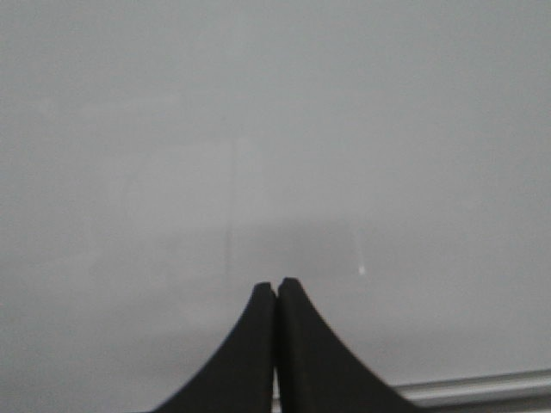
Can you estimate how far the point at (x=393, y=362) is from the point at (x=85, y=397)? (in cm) Somewhere around 20.5cm.
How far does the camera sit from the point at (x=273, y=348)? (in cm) Its depth is about 8.4cm.
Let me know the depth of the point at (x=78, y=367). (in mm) About 275mm from the camera.
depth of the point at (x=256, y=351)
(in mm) I'd say 79mm.
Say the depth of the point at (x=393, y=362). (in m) Roughly 0.280m.
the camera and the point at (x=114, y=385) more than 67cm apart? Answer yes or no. No
